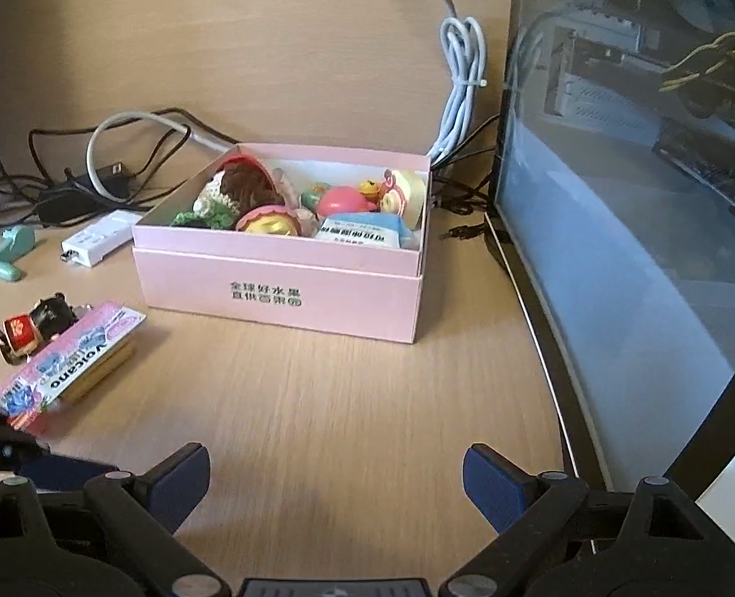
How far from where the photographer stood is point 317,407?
27.1 cm

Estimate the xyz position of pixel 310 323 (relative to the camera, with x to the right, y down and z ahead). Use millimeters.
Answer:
(-38, 17, 319)

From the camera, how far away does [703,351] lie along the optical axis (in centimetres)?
13.0

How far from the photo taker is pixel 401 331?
31.3cm

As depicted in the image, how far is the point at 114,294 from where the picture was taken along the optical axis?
35.6cm

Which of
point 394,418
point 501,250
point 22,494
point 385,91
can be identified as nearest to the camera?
point 22,494

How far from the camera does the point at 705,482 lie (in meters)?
0.112

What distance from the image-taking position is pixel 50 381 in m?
0.236

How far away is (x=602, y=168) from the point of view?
222mm

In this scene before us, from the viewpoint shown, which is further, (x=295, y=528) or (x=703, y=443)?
(x=295, y=528)

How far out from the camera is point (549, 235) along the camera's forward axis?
0.981 feet

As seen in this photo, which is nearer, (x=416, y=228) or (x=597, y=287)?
(x=597, y=287)

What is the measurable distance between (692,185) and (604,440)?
0.119 metres

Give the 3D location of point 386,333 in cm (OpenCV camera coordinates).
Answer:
(1.3, 2.3, 31.6)

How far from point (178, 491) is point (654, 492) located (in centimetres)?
10.4

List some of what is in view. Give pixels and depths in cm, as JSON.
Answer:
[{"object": "small wind-up bear toy", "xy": [36, 323], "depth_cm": 28.0}, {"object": "pink Volcano packet", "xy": [68, 364], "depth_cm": 24.9}, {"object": "white adapter", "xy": [102, 238], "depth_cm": 39.2}, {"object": "pink box", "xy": [284, 292], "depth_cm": 30.6}, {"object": "curved monitor", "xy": [642, 229], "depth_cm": 18.2}, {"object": "crocheted doll", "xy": [234, 185], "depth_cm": 35.8}]

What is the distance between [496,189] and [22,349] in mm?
413

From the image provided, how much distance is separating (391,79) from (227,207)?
0.230 m
